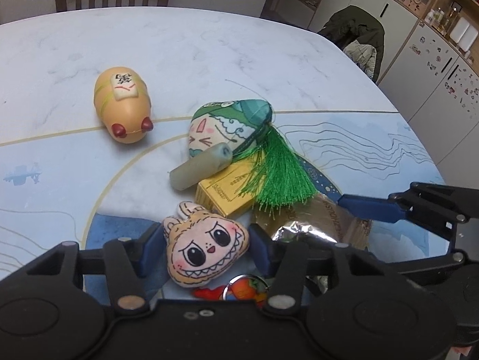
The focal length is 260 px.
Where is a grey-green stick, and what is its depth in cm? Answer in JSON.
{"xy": [201, 167], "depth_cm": 17.1}
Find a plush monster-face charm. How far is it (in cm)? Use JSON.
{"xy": [208, 246], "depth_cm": 13.2}
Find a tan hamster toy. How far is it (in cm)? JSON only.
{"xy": [122, 108], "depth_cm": 18.0}
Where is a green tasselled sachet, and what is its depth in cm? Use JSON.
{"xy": [233, 126], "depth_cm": 18.0}
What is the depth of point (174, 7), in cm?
97.3
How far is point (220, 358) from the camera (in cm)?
4.2
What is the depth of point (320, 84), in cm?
35.6
